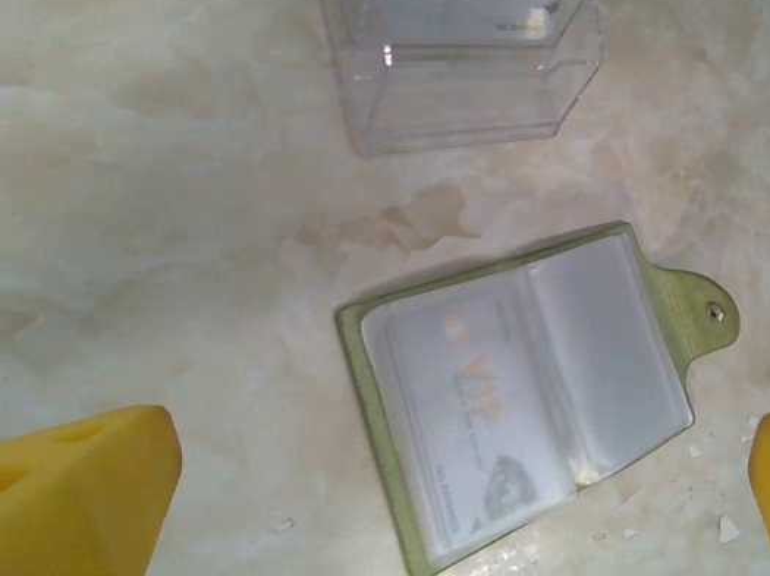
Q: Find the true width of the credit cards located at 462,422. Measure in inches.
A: ~2.5 in
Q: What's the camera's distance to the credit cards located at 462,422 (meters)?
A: ~0.224 m
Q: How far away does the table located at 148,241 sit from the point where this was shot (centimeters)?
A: ~19.8 cm
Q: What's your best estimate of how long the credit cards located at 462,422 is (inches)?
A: ~3.8 in
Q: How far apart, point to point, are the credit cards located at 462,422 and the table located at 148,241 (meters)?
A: ~0.132 m
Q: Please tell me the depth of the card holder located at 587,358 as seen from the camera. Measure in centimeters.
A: ~25.3 cm
